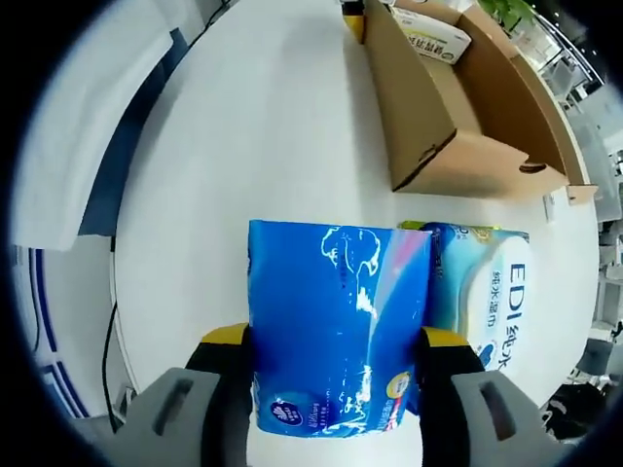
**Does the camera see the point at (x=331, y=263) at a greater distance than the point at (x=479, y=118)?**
no

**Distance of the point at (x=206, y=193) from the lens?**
around 5.7 in

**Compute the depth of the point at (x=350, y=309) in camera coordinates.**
around 2.9 in

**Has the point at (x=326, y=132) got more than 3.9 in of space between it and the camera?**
yes

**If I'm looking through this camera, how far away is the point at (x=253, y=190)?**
around 5.8 in

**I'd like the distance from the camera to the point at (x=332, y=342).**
around 2.9 in

